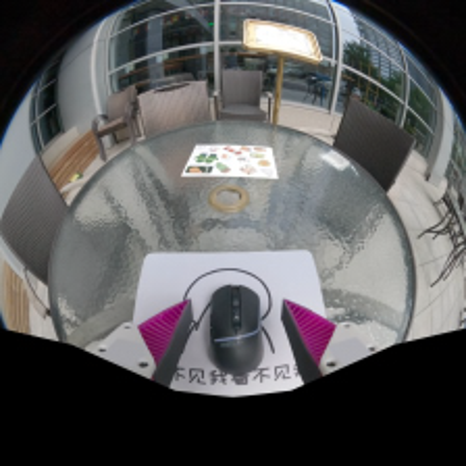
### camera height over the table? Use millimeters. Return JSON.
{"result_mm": 240}

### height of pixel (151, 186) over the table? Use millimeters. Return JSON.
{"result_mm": 0}

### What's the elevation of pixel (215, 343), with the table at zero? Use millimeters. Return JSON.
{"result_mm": 39}

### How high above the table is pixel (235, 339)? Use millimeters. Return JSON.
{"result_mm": 44}

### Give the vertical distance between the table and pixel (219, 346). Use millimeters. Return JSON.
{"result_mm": 39}

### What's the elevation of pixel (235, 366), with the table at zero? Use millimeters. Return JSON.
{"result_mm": 33}

